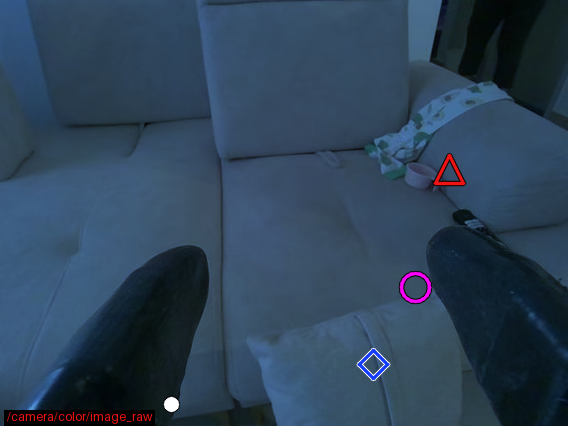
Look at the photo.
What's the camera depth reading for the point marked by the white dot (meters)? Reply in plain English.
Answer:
The point marked by the white dot has a depth from the camera of 0.075 m.
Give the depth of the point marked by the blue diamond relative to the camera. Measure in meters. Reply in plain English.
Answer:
Looking through the camera, the point marked by the blue diamond is about 0.419 m away.
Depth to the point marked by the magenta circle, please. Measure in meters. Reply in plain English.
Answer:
The point marked by the magenta circle lies at roughly 0.641 m from the camera.
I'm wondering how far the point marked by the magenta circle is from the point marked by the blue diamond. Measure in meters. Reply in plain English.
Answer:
The point marked by the magenta circle lies at a distance from the point marked by the blue diamond of about 0.263 m.
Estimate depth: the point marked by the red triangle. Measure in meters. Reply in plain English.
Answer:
Seen from the camera, the point marked by the red triangle lies at a depth of 0.864 m.
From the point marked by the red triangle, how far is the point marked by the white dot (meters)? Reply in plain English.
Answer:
A string stretched from the point marked by the red triangle to the point marked by the white dot would measure 0.912 m.
